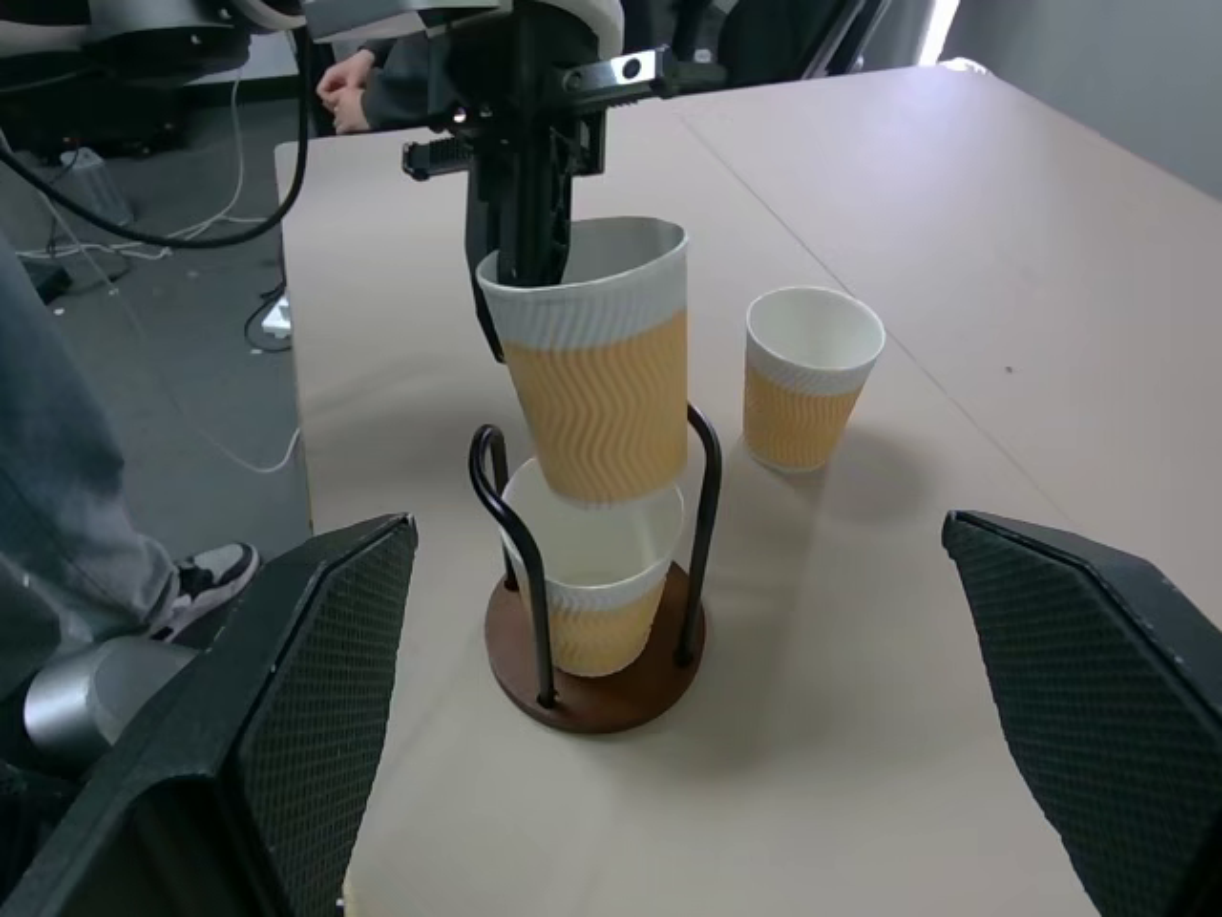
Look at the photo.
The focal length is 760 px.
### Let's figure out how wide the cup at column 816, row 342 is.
Maybe 6.1 cm.

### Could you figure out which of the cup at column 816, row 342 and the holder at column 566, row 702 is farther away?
The cup is the farther one.

